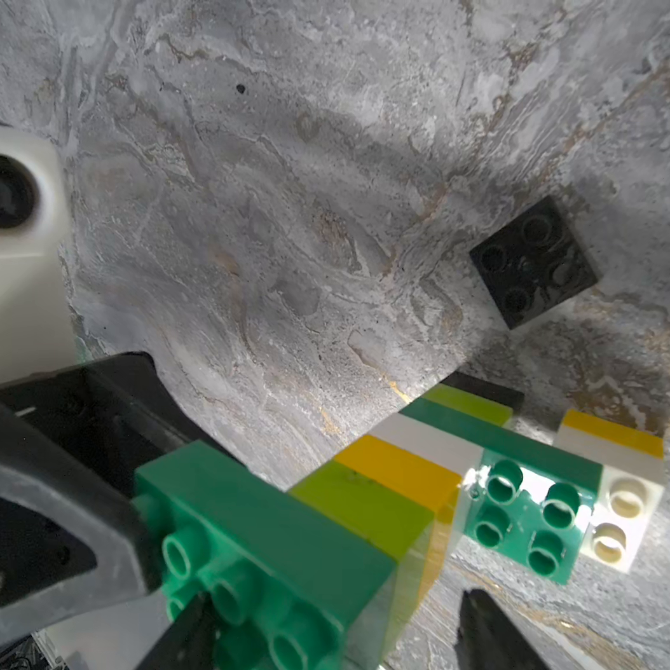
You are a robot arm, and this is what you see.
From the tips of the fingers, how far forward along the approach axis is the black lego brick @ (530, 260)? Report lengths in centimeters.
8.6 cm
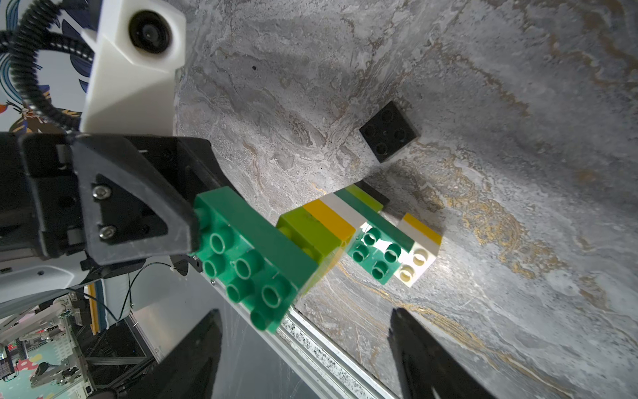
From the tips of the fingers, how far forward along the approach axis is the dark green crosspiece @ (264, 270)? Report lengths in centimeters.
0.9 cm
